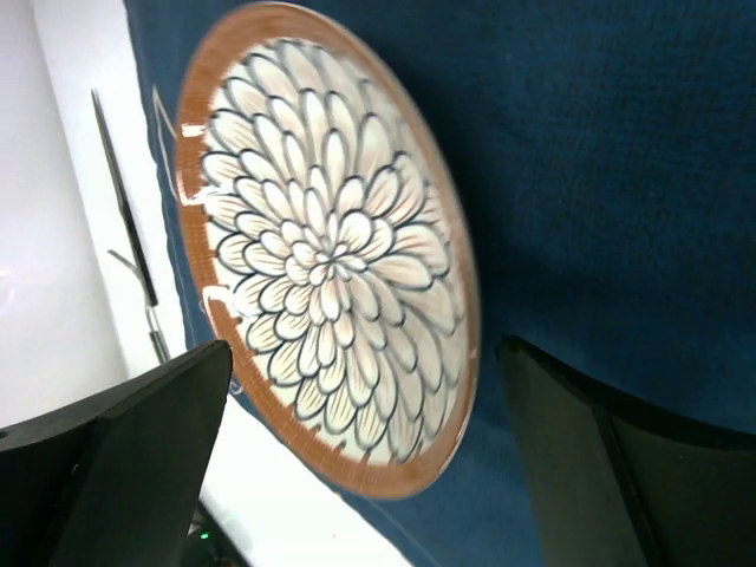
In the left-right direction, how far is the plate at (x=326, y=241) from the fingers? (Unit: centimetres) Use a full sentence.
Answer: The off-center distance of the plate at (x=326, y=241) from the gripper centerline is 2.0 cm left.
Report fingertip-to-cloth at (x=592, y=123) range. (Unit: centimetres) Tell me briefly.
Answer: Distance from the fingertips to the cloth at (x=592, y=123): 9.2 cm.
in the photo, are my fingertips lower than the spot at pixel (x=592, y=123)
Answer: Yes.
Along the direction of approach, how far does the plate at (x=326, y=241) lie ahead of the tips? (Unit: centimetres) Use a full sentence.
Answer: In the pointing direction, the distance still to close between the jaws and the plate at (x=326, y=241) is 7.6 cm.
